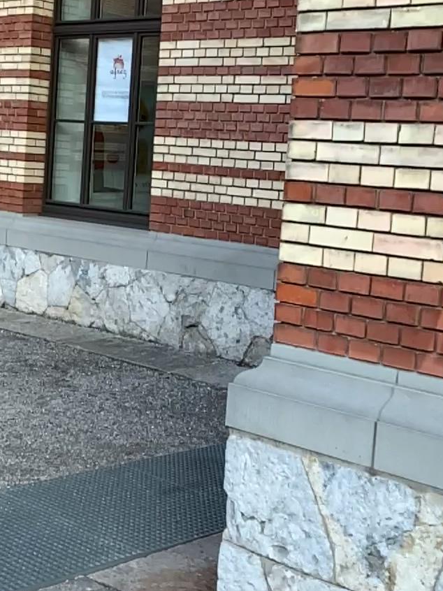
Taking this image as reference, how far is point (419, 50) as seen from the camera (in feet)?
11.2

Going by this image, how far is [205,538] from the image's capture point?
4840mm

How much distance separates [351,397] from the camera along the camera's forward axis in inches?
141

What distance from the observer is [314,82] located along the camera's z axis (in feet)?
12.2

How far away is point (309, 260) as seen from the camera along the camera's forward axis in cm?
373

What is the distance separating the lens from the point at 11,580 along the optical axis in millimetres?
4218

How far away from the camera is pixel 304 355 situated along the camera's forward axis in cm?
376

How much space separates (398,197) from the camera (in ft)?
11.5

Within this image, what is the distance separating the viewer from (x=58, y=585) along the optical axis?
165 inches
